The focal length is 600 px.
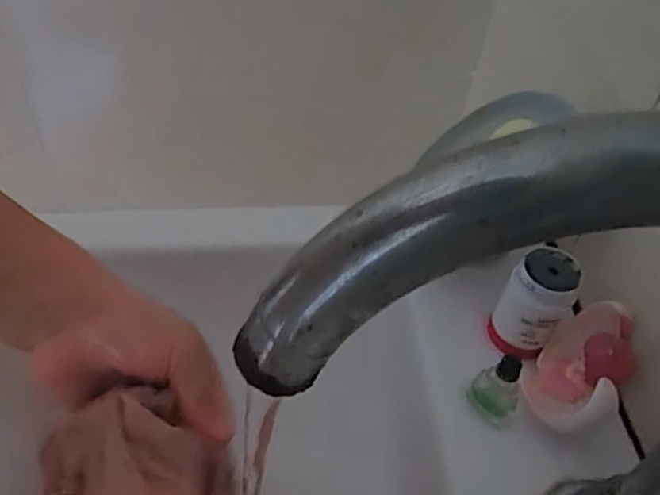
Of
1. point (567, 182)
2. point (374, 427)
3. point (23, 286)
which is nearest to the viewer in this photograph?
point (567, 182)

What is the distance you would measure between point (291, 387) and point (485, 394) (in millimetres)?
210

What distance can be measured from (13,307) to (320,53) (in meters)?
0.359

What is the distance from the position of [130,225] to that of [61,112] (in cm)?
22.8

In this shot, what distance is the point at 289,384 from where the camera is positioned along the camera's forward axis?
0.149 m

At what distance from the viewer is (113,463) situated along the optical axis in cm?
29.1

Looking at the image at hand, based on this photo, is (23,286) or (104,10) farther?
(104,10)

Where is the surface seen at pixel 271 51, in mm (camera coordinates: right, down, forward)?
(-54, -181, 554)

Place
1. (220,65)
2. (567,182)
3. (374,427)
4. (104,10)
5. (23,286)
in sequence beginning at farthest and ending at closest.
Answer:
(220,65), (104,10), (374,427), (23,286), (567,182)

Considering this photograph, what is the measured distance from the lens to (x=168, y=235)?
1.351 ft

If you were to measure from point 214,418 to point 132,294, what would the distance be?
80 millimetres

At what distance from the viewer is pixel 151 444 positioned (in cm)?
28.8

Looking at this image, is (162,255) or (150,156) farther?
(150,156)

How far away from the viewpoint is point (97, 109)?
577mm

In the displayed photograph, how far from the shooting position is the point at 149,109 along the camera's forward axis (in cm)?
58.4

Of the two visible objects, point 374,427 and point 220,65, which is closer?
point 374,427

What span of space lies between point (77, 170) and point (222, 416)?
1.277 ft

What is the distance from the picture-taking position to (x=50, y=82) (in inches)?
21.62

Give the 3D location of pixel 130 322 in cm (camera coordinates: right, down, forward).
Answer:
(-10.6, 4.0, 31.8)

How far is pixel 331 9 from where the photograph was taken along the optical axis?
1.702ft

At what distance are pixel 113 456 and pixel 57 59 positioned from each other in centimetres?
38.8

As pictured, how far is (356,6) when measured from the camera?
52.0 centimetres

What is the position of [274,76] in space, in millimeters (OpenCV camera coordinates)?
(-53, -163, 573)
